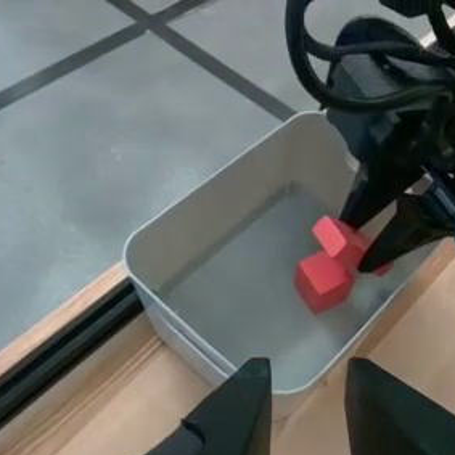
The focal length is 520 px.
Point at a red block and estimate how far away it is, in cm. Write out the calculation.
Location: (327, 277)
Endpoints: (311, 255), (335, 304)
Span in the image = sqrt((335 - 311)^2 + (304 - 255)^2) = 55 px
Physical span: about 3.9 cm
Depth = focal length * physical span / span in the image = 520 * 3.9 / 55 = 36.9 cm
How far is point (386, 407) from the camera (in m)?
0.083
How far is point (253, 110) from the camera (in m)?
1.799
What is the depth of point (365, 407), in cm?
9.3
